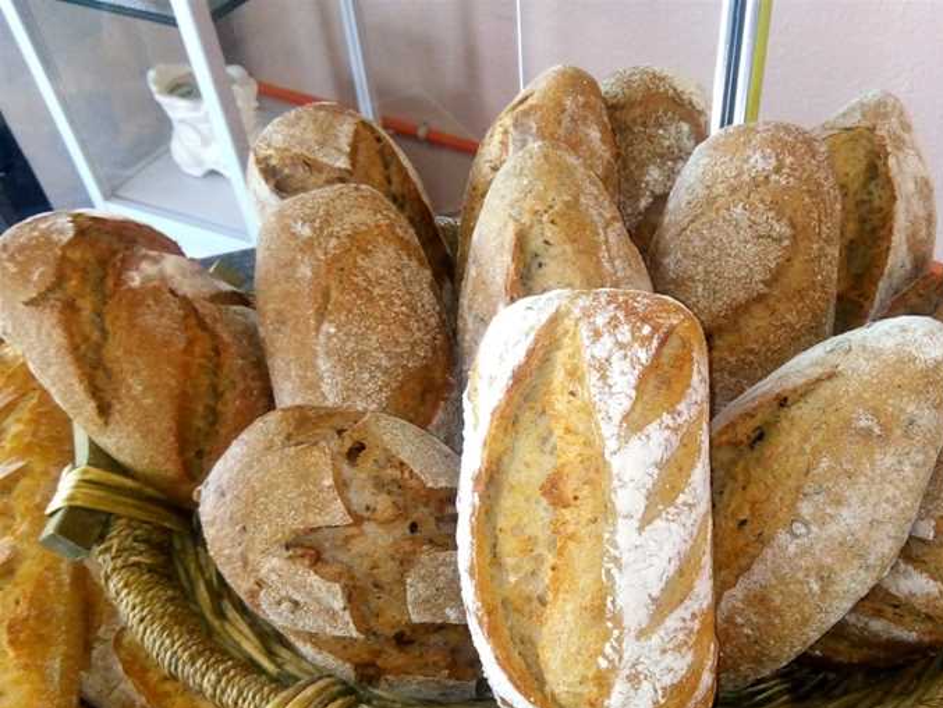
- the white vase breadth: 10.1 cm
- deeper object, the rustic bread roll at pixel 591,514 vs the white vase: the white vase
